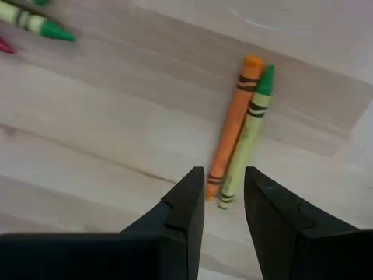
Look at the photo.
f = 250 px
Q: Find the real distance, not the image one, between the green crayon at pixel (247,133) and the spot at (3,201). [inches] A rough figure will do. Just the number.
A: 9
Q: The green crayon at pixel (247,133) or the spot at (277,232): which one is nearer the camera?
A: spot at (277,232)
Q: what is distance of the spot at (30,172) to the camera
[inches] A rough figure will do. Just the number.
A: 8
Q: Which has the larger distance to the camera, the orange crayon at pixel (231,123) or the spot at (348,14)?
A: orange crayon at pixel (231,123)
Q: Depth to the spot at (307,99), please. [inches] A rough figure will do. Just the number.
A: 5
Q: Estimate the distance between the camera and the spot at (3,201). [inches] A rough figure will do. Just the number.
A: 10
